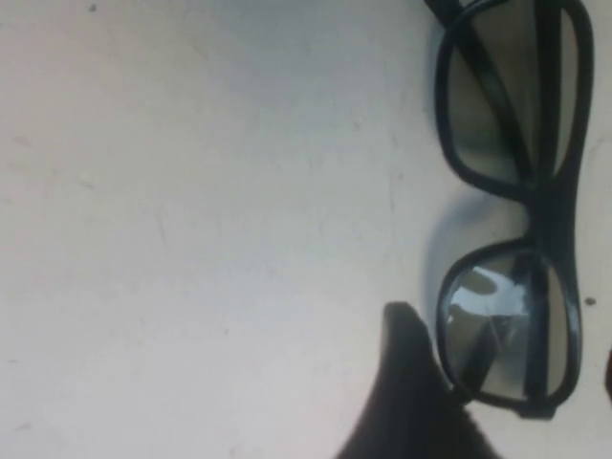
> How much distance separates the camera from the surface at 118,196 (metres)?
Approximately 0.196 m.
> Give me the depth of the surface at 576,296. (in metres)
Depth: 0.213 m.
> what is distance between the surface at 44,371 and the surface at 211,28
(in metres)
Best guess: 0.133 m.
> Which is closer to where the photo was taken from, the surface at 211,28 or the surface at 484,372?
The surface at 211,28 sits closer.
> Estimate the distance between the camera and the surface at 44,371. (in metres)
About 0.208 m.
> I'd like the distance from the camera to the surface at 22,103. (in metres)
0.186 m, roughly.
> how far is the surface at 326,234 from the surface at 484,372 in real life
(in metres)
Somewhere around 0.080 m.
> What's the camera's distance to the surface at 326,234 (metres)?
Close to 0.204 m.
